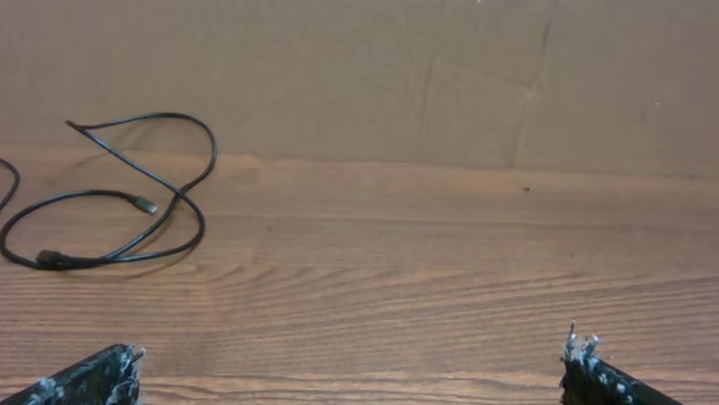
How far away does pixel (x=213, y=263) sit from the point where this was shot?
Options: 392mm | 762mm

392mm

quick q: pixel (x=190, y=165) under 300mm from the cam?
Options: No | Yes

No

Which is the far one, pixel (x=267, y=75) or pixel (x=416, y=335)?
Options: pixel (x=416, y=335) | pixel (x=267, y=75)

pixel (x=267, y=75)

